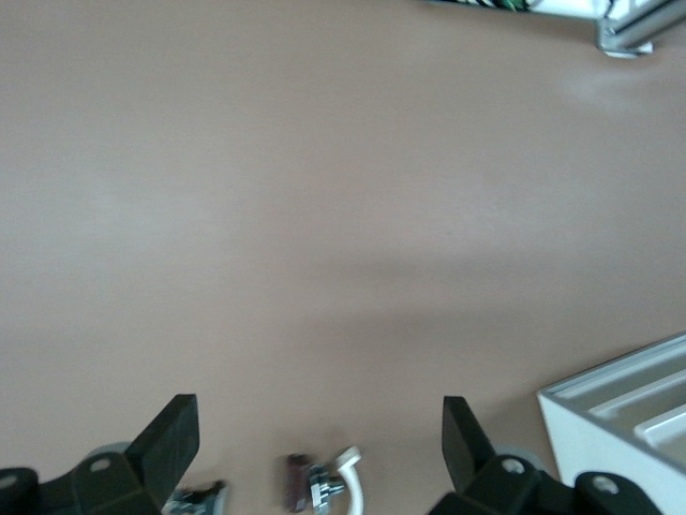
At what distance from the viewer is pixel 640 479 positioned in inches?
16.89

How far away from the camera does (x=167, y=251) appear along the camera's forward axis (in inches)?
19.19

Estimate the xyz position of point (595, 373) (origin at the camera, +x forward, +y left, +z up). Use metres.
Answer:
(0.583, -0.353, -0.158)

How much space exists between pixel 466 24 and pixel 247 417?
57.7 cm

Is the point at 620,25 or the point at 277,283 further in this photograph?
the point at 620,25

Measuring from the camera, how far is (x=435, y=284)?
54.7 cm

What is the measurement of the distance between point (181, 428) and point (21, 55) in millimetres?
518

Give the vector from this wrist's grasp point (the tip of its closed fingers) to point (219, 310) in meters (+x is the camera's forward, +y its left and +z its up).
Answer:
(0.336, 0.143, 0.004)

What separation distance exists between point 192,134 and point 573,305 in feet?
1.82

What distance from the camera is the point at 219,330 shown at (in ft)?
1.65

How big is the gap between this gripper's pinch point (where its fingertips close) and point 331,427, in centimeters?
39.7

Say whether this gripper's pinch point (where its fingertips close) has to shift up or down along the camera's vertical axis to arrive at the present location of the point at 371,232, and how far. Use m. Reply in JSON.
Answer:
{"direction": "up", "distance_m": 0.100}

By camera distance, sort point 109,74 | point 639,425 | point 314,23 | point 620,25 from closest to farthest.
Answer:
point 639,425 < point 109,74 < point 314,23 < point 620,25

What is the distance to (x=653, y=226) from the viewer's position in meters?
0.60

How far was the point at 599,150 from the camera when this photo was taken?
0.58 m

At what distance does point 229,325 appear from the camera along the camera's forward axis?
50.4cm

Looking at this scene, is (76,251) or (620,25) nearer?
(76,251)

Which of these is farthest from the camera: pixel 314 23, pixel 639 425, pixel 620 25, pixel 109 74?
pixel 620 25

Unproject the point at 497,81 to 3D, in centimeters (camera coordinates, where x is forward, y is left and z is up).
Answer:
(55.0, -20.2, 24.1)

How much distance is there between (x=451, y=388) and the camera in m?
0.56

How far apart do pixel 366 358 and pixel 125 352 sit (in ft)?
0.95

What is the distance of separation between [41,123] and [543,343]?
68.3 cm

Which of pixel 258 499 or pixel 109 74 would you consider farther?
pixel 258 499

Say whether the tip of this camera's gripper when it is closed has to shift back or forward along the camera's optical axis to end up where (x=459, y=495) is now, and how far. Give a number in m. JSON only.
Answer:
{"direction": "back", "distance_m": 0.077}

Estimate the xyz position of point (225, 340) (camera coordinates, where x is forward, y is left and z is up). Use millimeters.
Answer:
(504, 147, -95)

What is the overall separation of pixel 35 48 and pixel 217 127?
0.20 metres

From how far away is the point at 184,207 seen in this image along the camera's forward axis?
0.49 meters
